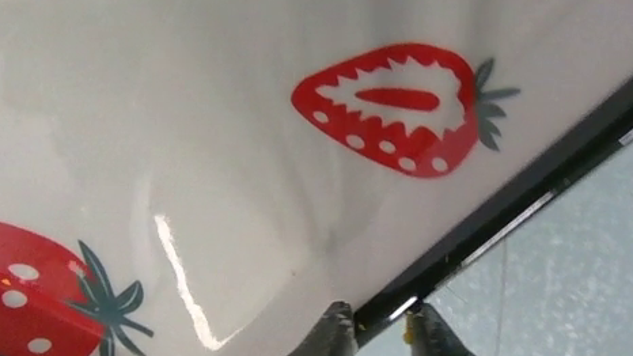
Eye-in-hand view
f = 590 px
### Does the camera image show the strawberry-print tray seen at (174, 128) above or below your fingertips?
Above.

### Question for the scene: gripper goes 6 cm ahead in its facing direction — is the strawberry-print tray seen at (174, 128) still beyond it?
No.

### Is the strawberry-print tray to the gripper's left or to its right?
Left!

